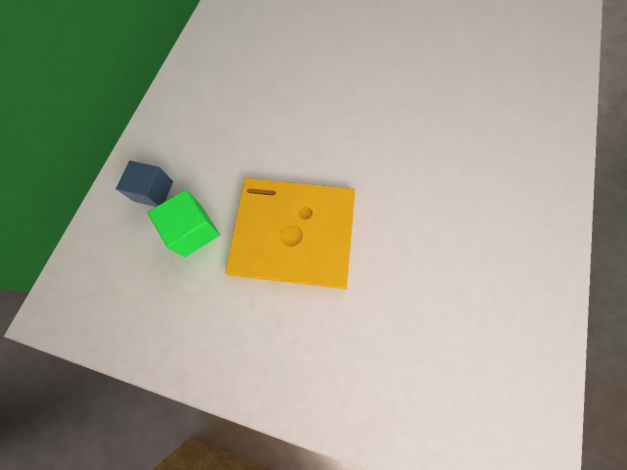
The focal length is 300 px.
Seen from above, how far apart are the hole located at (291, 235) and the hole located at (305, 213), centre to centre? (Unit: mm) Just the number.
27
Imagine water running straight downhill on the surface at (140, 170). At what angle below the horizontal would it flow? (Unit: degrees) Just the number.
0
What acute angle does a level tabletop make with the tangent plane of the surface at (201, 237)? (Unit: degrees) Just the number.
90
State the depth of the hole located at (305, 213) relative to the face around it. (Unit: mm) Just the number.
5
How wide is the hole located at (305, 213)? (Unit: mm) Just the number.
14
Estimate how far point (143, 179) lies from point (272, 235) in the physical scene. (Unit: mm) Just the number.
134
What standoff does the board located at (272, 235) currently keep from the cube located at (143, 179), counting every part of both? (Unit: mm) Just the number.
78
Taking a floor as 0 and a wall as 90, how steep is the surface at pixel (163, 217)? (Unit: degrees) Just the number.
0
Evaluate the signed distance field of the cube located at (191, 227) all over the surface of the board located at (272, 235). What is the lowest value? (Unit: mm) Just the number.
15
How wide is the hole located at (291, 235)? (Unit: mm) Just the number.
22
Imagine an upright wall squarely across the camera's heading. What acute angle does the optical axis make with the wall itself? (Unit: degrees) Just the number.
17
